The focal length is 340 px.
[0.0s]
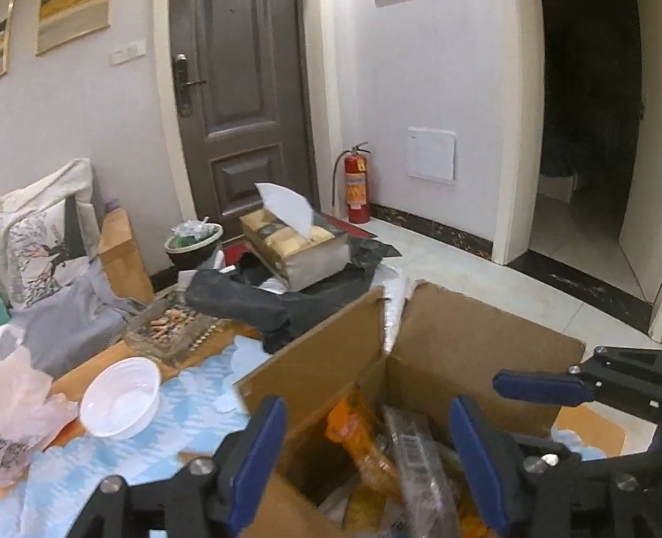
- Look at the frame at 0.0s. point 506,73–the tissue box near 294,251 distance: 53.5 in.
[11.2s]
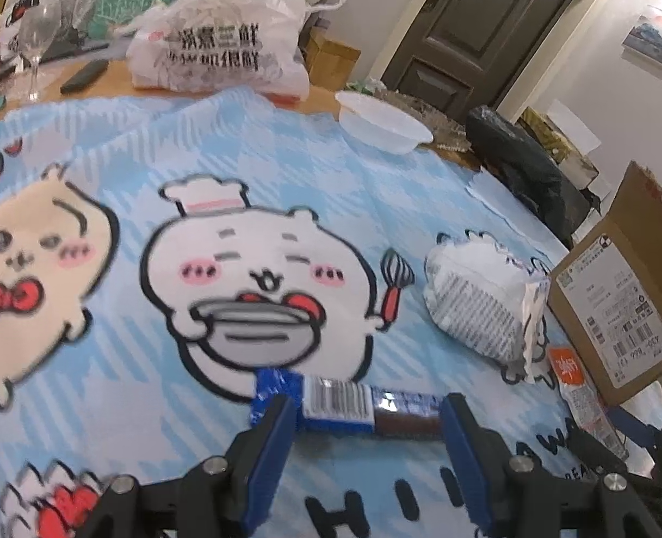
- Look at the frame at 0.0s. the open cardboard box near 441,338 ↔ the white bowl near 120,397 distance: 17.6 in.
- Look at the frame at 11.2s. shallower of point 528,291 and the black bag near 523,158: Point 528,291.
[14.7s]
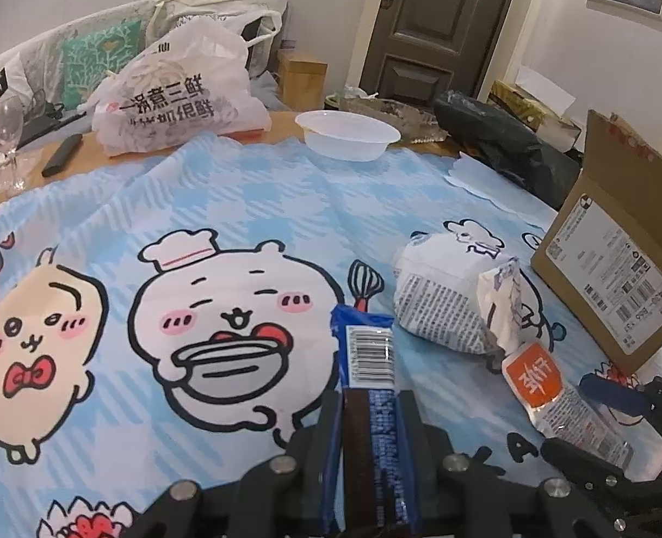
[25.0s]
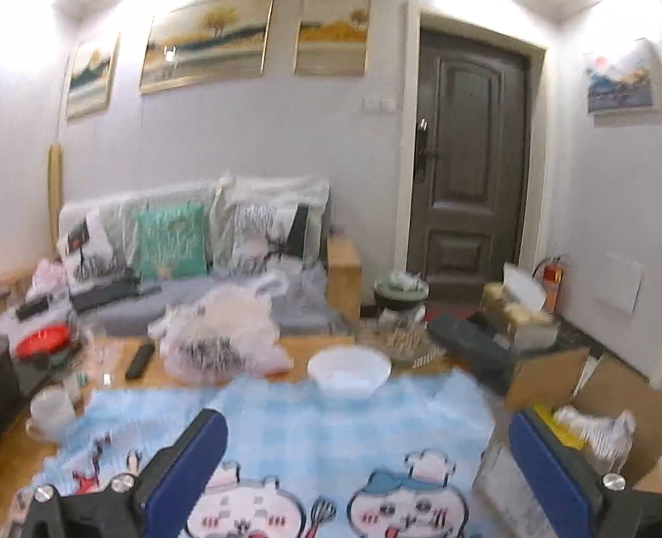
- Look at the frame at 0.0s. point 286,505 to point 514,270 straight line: 64.3 in.
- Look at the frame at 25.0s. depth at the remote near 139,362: 23.6 in.
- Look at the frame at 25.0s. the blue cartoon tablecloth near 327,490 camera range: 13.2 in.
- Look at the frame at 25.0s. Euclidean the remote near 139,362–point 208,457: 25.2 in.
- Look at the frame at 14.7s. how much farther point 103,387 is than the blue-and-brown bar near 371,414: 1.4 in.
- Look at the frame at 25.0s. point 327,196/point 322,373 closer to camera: Point 322,373.
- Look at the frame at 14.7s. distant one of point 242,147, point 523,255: Point 242,147.
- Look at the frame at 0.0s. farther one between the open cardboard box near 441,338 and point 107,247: Point 107,247.
